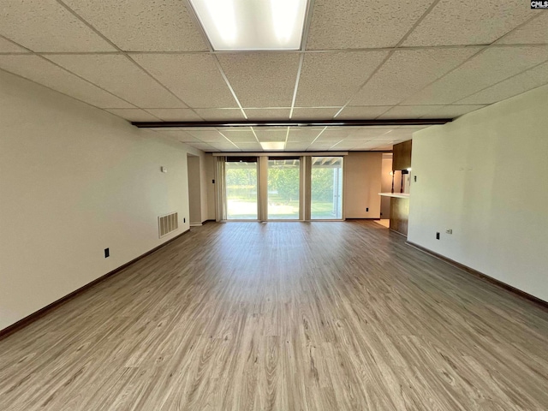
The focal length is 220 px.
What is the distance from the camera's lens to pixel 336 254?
4297 millimetres

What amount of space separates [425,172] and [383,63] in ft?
10.7

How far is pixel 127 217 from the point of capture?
12.0 feet

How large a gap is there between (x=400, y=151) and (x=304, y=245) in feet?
12.1

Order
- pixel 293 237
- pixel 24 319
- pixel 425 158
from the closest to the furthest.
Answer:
pixel 24 319 → pixel 425 158 → pixel 293 237

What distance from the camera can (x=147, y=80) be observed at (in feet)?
7.30

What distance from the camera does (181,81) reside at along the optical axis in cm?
227

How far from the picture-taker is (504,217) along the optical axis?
2.86 metres

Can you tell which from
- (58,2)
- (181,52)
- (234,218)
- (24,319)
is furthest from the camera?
(234,218)

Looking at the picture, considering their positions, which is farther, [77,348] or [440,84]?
[440,84]

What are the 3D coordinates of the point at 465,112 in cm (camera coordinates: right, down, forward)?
(290, -141, 338)

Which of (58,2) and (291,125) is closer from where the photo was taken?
(58,2)

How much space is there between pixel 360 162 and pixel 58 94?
767 centimetres

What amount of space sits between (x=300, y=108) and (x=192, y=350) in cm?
300

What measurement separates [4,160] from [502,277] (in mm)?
5612

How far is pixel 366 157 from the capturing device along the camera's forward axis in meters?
7.85

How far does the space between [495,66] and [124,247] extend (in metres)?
5.06

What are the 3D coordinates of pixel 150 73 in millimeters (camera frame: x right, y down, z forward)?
(-1160, -1241, 2090)

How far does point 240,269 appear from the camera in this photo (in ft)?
11.8

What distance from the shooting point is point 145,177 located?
165 inches

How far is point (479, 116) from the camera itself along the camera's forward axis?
3.21 meters

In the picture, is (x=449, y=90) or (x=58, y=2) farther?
(x=449, y=90)

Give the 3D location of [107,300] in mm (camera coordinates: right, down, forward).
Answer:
(-1957, 1122, 2619)
